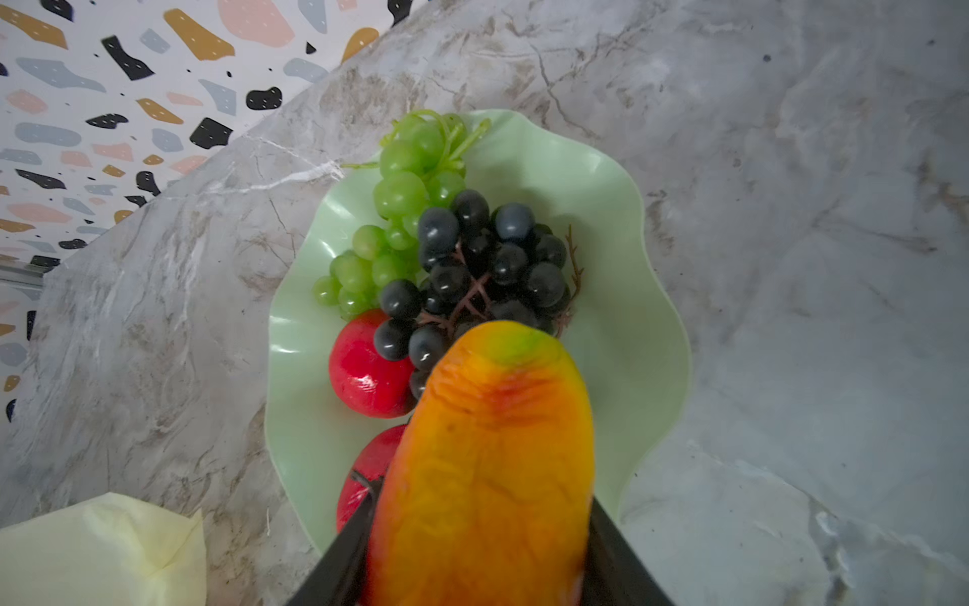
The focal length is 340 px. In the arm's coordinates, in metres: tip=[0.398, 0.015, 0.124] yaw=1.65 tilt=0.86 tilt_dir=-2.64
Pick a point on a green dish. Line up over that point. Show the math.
Green dish: pixel (629, 314)
Going straight down, the gripper lands at: (479, 494)
Offset right in the picture ≈ 0.043 m
Offset up in the picture ≈ 0.058 m
Picture right, in the arm's axes = (cos(yaw), sin(yaw)) = (cos(1.65), sin(1.65)) = (-0.079, 0.997)
Picture up, in the arm's axes = (-sin(yaw), cos(yaw)) = (-0.997, -0.079)
Move = offset right × picture right + offset up × picture up = 0.043 × (-0.079, 0.997) + 0.058 × (-0.997, -0.079) = (-0.061, 0.038) m
Target = tip + move = (0.398, 0.015) + (-0.061, 0.038) = (0.337, 0.053) m
Distance to move = √((-0.061)² + 0.038²) = 0.072 m
Lined up already (within 0.02 m)? 0.072 ≥ 0.02, so no
